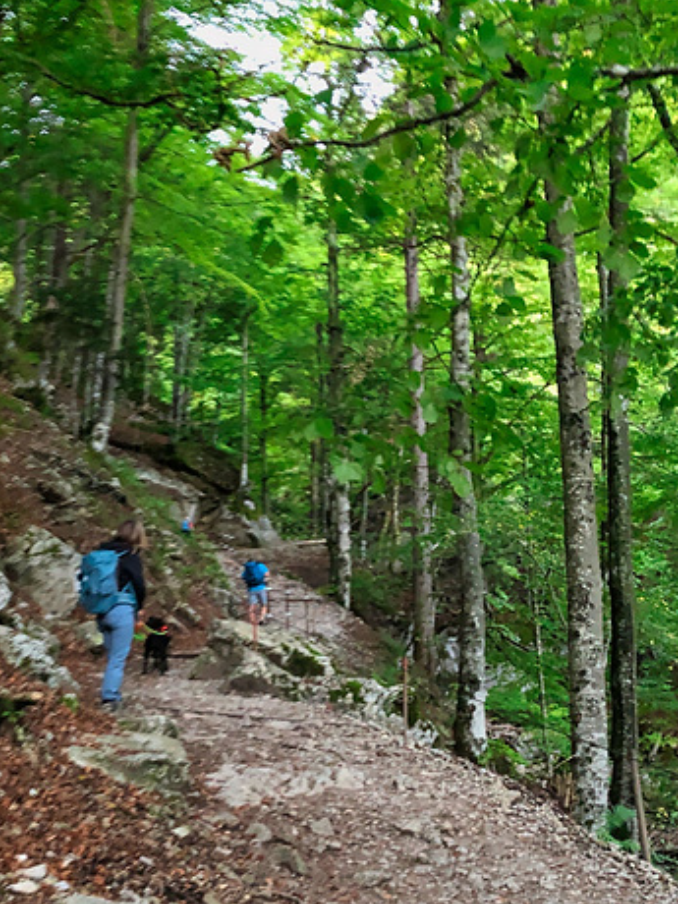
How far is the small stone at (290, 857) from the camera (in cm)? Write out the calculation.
Endpoints: (268, 849), (308, 869)
Real span ≈ 32.7 cm
Span in the image = sqrt((308 - 268)^2 + (869 - 849)^2) = 45 px
Focal length ≈ 790 px
Depth = focal length * real span / span in the image = 790 * 32.7 / 45 = 574.1 cm
